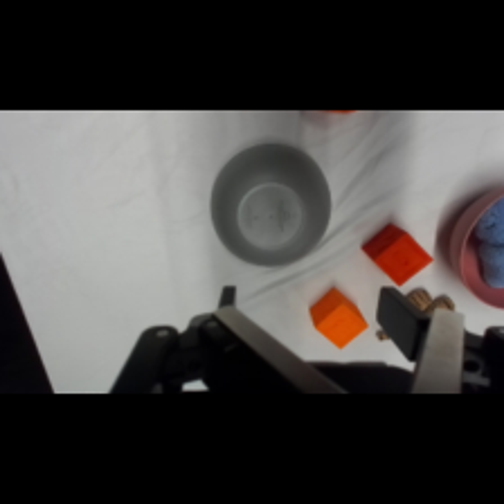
(1) will need to grip the grey bowl at (271, 203), how wide is it
Solution: 0.155 m
(2) Give me the depth of the grey bowl at (271, 203).
Solution: 0.338 m
